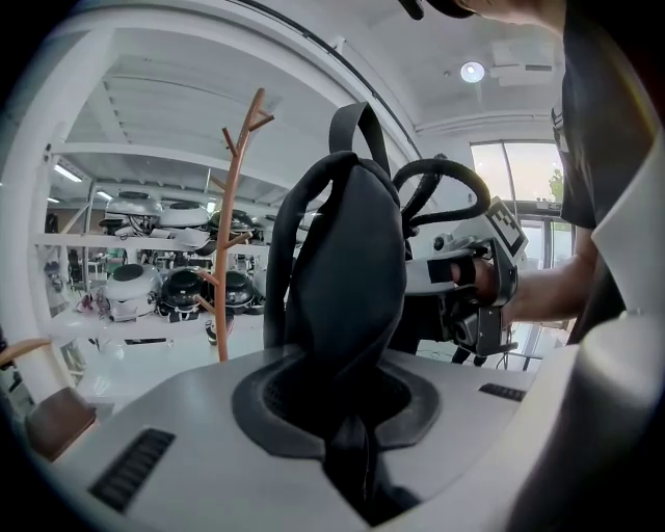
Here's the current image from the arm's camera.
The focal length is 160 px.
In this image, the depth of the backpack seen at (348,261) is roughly 0.088 m.
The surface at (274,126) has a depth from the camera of 1.494 m.
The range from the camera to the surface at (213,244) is 0.674 m.
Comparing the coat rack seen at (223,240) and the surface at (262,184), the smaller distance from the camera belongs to the coat rack seen at (223,240).
